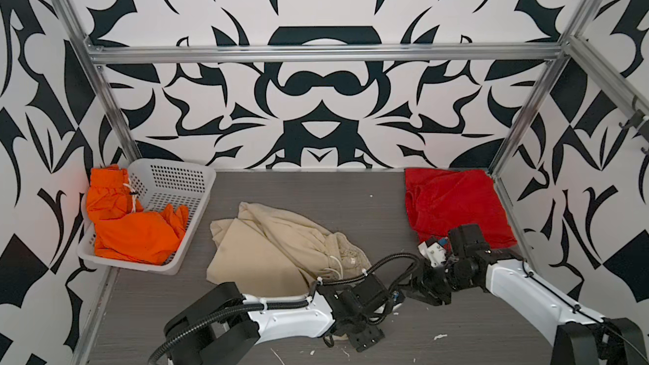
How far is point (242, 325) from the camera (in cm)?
47.6
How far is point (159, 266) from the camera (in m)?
0.880
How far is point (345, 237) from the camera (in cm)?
101.2
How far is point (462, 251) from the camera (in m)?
0.742
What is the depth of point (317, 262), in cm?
99.8
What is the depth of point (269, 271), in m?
0.960
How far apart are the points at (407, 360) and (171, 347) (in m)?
0.612
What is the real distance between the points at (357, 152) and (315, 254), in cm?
42.3
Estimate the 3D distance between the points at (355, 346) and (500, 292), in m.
0.313
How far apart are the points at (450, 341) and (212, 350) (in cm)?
63.9
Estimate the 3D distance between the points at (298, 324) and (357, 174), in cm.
76.9
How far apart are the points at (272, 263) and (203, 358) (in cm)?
51.0
